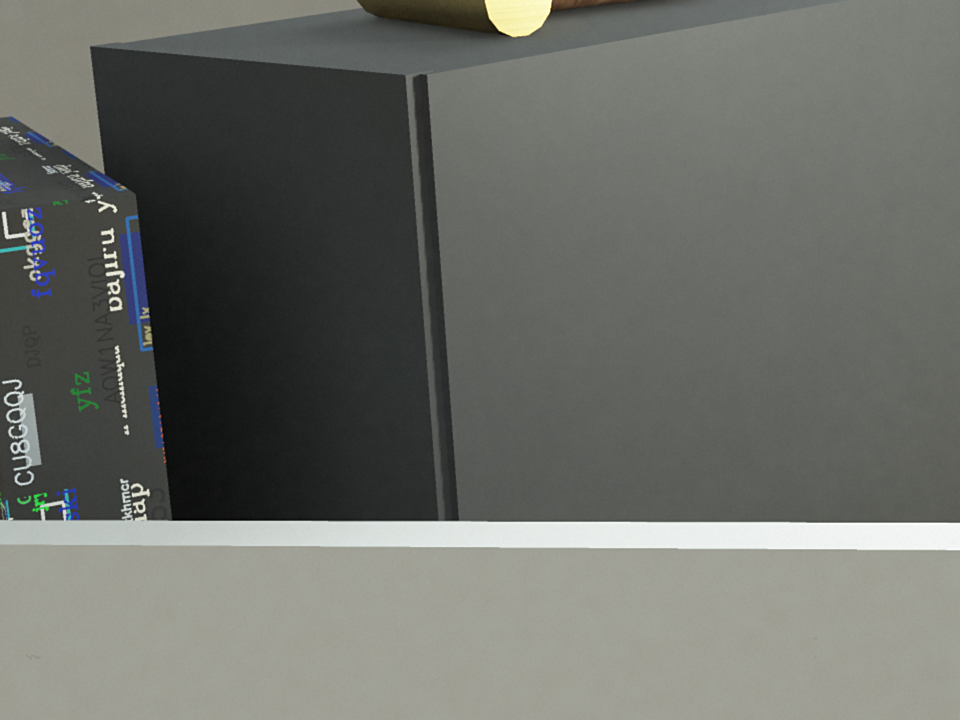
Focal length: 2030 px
the depth at point (x=501, y=389) (mm)? No need to be exact. Leave out the unit.
Answer:
676
Depth estimate for point (x=96, y=135), please. Give it in mm. No need to be exact. Leave out the unit.
Answer:
4060
Which one is more distant from the lens: point (x=478, y=271) or point (x=148, y=221)?
Answer:
point (x=148, y=221)
Compute the depth of point (x=242, y=506) in camera coordinates. Give it in mm. No need to be exact. Leave out the unit.
Answer:
763
Point (x=611, y=125) — depth (mm)? No need to be exact. Leave out the unit.
Answer:
690
